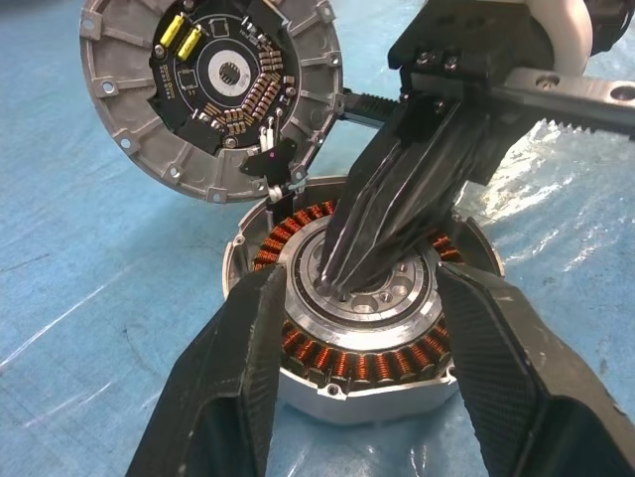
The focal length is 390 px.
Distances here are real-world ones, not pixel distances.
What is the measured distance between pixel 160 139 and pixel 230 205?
0.071 metres

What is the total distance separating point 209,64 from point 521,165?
0.183m

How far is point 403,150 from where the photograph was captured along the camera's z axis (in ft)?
0.410

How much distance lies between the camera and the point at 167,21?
12.4cm

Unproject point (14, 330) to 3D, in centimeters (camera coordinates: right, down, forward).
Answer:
(-11.8, 3.3, 15.0)

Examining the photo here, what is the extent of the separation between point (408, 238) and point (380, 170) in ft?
0.077

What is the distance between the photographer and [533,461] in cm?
6.4

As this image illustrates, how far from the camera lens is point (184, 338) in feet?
0.488

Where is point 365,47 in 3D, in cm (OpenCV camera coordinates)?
(4.1, -17.2, 33.4)

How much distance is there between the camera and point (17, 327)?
0.151m

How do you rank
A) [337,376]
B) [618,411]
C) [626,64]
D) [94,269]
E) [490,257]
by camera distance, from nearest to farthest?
[618,411], [337,376], [490,257], [94,269], [626,64]

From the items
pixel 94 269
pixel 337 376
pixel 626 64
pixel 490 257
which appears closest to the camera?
pixel 337 376

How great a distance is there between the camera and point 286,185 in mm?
153

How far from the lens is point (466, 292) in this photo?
0.089m

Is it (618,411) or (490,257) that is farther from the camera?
(490,257)

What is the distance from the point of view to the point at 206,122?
140 millimetres

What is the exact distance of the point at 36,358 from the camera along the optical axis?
5.61 inches

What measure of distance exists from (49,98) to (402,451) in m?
0.310

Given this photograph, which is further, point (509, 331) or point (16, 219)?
point (16, 219)

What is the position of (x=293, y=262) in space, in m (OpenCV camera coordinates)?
(-0.009, 0.006, 0.137)

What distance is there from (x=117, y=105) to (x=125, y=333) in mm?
84

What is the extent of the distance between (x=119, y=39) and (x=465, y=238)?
132 mm

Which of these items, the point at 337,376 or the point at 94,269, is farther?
the point at 94,269
